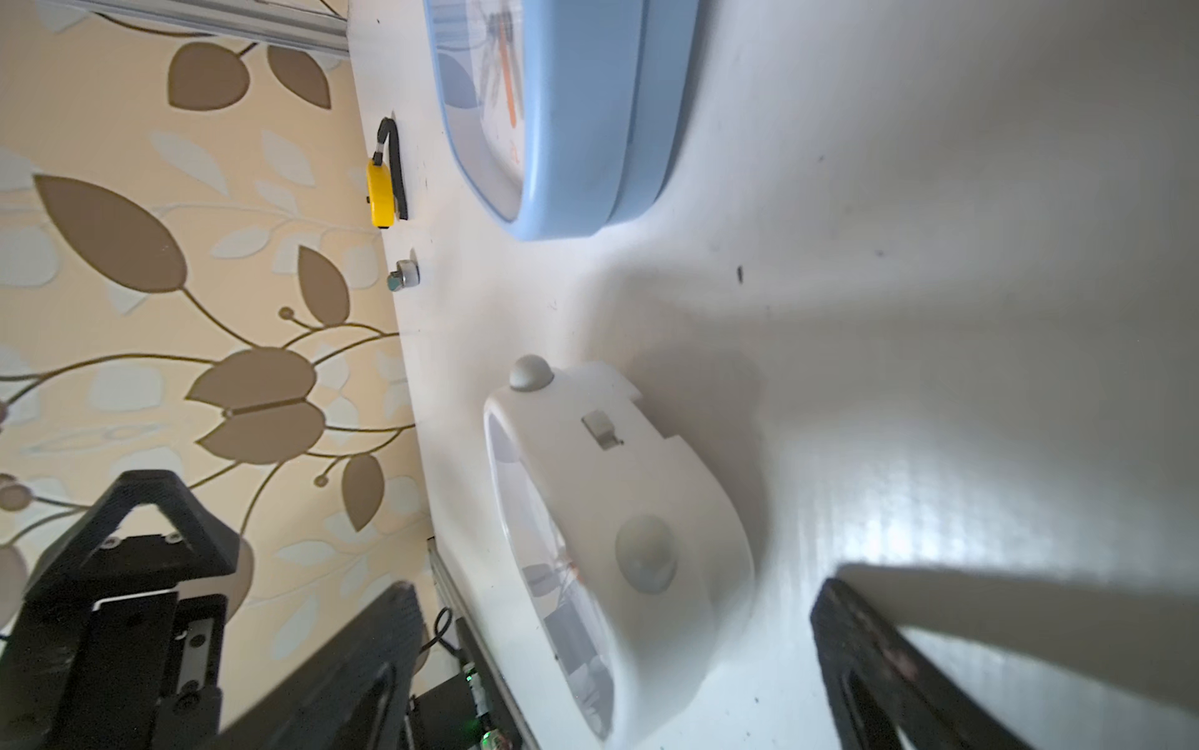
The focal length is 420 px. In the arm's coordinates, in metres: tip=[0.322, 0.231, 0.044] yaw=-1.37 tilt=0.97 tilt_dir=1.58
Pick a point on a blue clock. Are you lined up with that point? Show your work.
Blue clock: at (559, 76)
Going straight down, the gripper lands at: (728, 538)
Gap right in the image ≈ -0.018 m
Gap up in the image ≈ 0.102 m
Image right, in the arm's axes = (cos(yaw), sin(yaw)) = (cos(-1.37), sin(-1.37)) = (0.199, -0.980)
Image up, in the arm's axes = (-sin(yaw), cos(yaw)) = (0.980, 0.199)
Move = gap right × image right + gap up × image up = -0.018 × (0.199, -0.980) + 0.102 × (0.980, 0.199) = (0.096, 0.038) m
New position = tip + move = (0.322, 0.231) + (0.096, 0.038) = (0.418, 0.269) m
Length of the move = √(0.096² + 0.038²) = 0.103 m
Lined up (within 0.02 m)? 0.103 ≥ 0.02, so no
